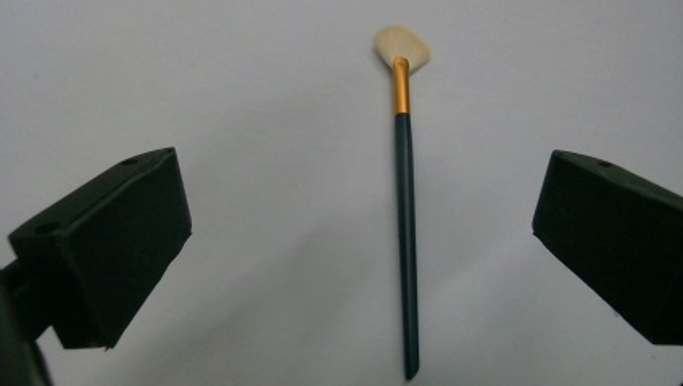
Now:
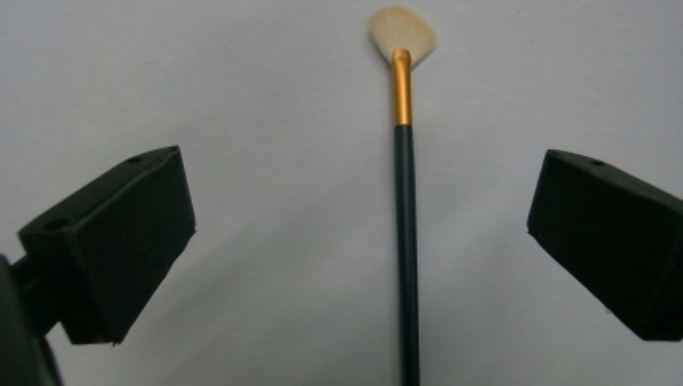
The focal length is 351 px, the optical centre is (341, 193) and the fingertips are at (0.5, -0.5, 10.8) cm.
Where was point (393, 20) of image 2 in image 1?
[394, 35]
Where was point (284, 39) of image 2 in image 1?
[301, 50]
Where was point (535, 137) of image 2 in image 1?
[530, 135]
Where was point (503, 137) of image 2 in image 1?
[498, 133]
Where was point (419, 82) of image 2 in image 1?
[417, 85]
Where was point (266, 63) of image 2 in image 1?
[285, 68]
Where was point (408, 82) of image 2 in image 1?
[407, 84]
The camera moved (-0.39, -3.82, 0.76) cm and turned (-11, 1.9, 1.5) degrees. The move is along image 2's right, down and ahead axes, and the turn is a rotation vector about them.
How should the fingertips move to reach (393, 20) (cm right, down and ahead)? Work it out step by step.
Match in image 1: (394, 35)
Lens distortion: small
Without the rotation = (394, 35) rotated by (11, -1.9, -1.5) degrees = (382, -55)
Shift in y = -55 - 20 = -75 px
Pixels from centre = -55 - 193 = -248 px
Depth = (focal length * move down - pixels from centre * move ahead) / shift = (351 * (-3.82) - (-248) * 0.76) / (-75) = (-1340.82 - (-188.48)) / (-75) = -1152.34 / (-75) = 15.4 cm
Right of the camera = (x - centre x) * depth / focal length = (393 - 341) * 15.4 / 351 = 2.3 cm
Down from the camera = (y - centre y) * depth / focal length = (20 - 193) * 15.4 / 351 = -7.6 cm
Offset = (right, down, depth) - fingertips = (2.3, -7.6, 15.4) - (0.5, -0.5, 10.8) = (1.8, -7.1, 4.6) cm
Is that point where the fingertips would close? no
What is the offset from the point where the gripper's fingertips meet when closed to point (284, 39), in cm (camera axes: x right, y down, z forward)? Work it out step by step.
Match in image 1: (301, 50)
Lens distortion: small
Without the rotation = (301, 50) rotated by (11, -1.9, -1.5) degrees = (279, -36)
Shift in y = -36 - 39 = -75 px
Pixels from centre = -36 - 193 = -229 px
Depth = (focal length * move down - pixels from centre * move ahead) / shift = (351 * (-3.82) - (-229) * 0.76) / (-75) = (-1340.82 - (-174.04)) / (-75) = -1166.78 / (-75) = 15.6 cm
Right of the camera = (x - centre x) * depth / focal length = (284 - 341) * 15.6 / 351 = -2.5 cm
Down from the camera = (y - centre y) * depth / focal length = (39 - 193) * 15.6 / 351 = -6.8 cm
Offset = (right, down, depth) - fingertips = (-2.5, -6.8, 15.6) - (0.5, -0.5, 10.8) = (-3.0, -6.3, 4.8) cm
Is that point where the fingertips would close? no
